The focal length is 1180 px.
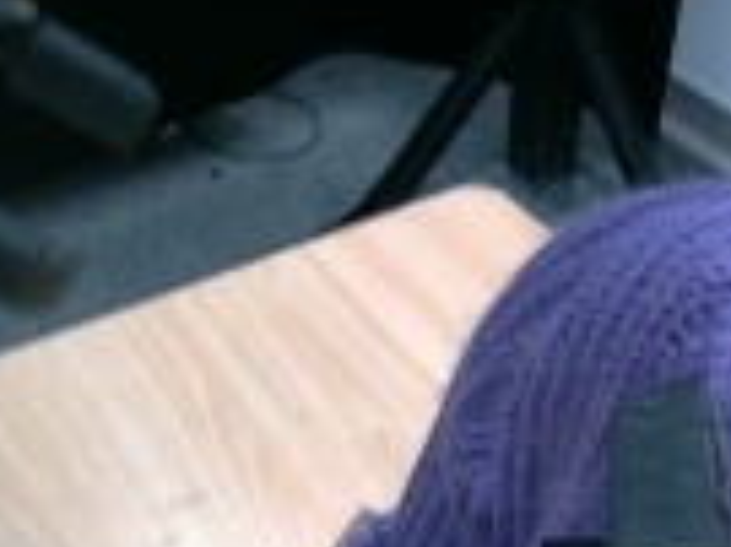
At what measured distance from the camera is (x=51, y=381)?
26.37 inches

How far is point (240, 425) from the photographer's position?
2.082ft

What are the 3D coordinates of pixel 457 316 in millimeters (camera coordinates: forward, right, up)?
(695, 55, -25)

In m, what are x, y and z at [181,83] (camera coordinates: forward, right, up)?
(1.897, -0.253, 0.274)

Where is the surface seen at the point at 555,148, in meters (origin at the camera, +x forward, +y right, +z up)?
(1.795, 0.289, 0.189)

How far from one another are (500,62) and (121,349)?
109.8 centimetres

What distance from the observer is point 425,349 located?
674 millimetres

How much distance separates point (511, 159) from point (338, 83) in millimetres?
409

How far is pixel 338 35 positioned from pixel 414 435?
4.737ft

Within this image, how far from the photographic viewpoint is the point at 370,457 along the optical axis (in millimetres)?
610

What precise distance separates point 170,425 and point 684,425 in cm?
56.3

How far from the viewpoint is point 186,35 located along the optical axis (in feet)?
6.094

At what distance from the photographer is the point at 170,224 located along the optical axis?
1.830 m

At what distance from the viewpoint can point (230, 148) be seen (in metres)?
1.977

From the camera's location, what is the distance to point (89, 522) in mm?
591

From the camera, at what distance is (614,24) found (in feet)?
5.496
